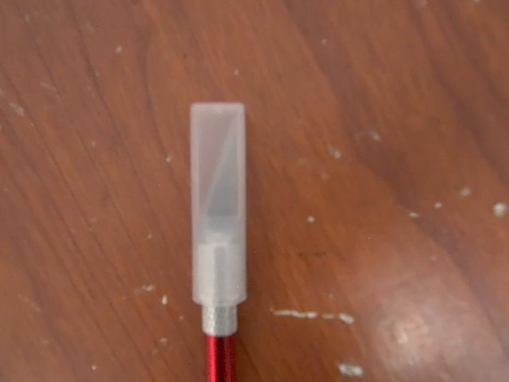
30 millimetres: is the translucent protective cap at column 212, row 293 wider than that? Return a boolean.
false

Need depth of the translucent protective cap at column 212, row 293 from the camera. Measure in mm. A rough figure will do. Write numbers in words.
eighty-six millimetres

